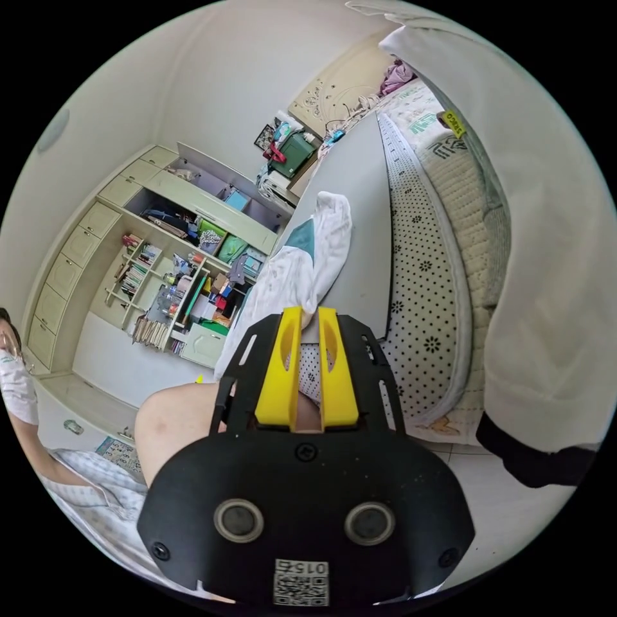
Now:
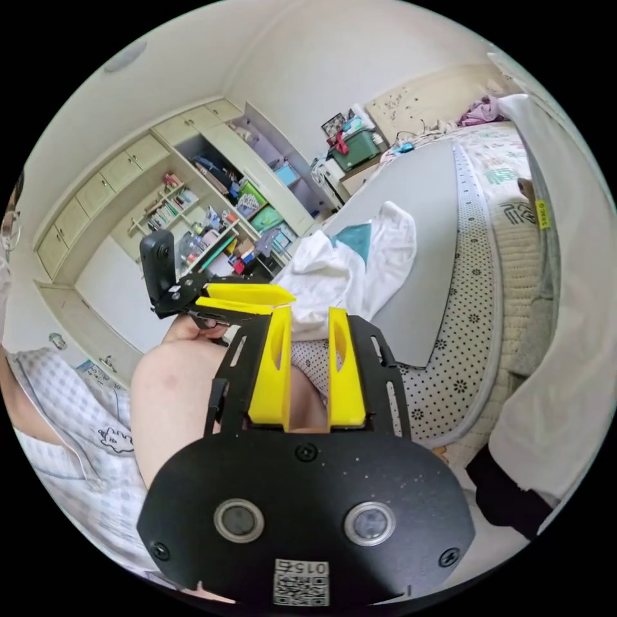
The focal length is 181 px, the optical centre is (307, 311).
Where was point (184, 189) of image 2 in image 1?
[145, 245]
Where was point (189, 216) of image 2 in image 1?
[159, 270]
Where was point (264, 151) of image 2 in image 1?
[209, 185]
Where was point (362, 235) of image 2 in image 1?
[306, 232]
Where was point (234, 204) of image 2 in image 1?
[197, 244]
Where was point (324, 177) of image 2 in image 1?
[271, 190]
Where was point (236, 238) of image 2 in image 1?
[209, 276]
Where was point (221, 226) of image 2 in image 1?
[191, 269]
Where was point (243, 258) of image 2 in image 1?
[221, 293]
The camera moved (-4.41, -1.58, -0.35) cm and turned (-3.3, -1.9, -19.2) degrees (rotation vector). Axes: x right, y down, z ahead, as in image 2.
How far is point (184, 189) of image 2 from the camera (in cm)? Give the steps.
In image 1: (145, 245)
Lens distortion: too large to triangulate
Depth by eye ≈ 172.7 cm
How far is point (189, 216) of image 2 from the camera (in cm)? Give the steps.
In image 1: (159, 270)
Lens distortion: too large to triangulate
Depth by eye ≈ 192.1 cm
